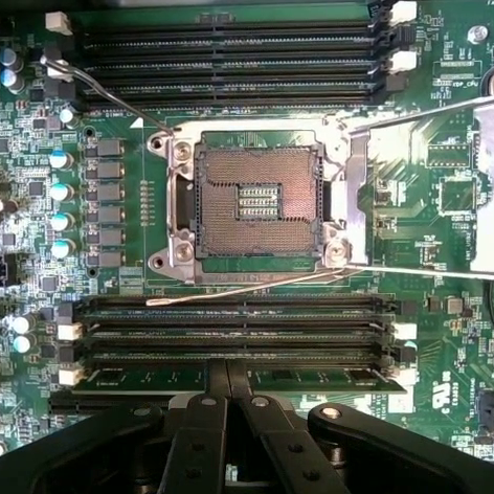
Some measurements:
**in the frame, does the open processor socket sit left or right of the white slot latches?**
Left.

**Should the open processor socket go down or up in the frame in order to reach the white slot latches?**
Down.

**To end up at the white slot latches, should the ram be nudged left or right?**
Right.

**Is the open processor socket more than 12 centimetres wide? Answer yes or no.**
No.

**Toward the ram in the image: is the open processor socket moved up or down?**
Down.

